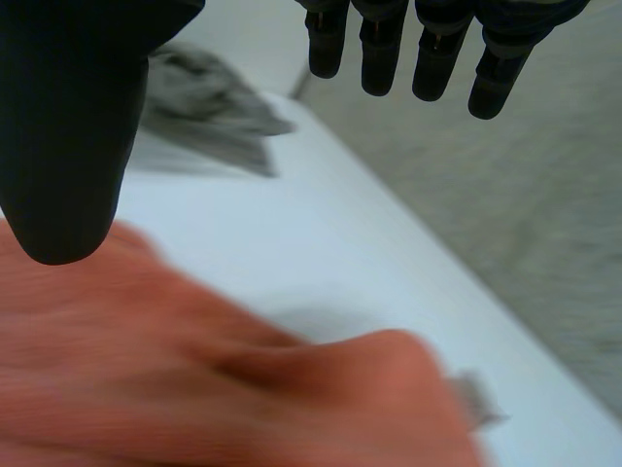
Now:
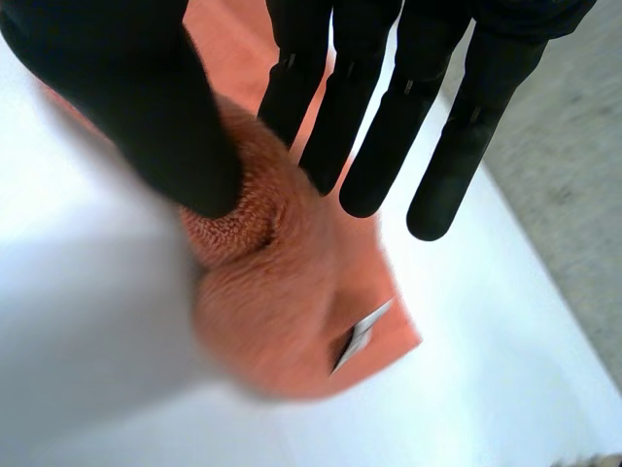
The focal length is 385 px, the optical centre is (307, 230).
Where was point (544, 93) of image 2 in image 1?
[552, 243]
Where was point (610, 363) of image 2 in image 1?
out of view
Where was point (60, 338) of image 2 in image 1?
out of view
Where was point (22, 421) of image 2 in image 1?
out of view
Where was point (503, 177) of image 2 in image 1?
[538, 328]
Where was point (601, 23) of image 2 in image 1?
[583, 178]
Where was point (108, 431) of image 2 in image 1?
out of view
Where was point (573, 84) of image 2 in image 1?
[578, 233]
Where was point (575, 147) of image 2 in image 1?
[604, 294]
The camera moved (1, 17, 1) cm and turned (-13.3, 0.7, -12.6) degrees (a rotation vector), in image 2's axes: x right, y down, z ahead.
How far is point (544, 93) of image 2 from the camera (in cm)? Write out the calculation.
In image 1: (552, 243)
Lens distortion: small
Without the rotation = (552, 243) rotated by (13.3, -0.7, 12.6) degrees = (547, 207)
Parallax in y = 207 - 93 = 114 px
Pixels from centre = 207 - 230 = -23 px
Depth = (focal length · move down - pixels from centre · move ahead) / parallax = (385 · 17 - (-23) · 1) / 114 = (6545 - (-23)) / 114 = 6568 / 114 = 57.6 cm
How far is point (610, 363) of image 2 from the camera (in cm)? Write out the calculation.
In image 1: out of view, so can't triangulate
Depth by eye ≈ 52.1 cm
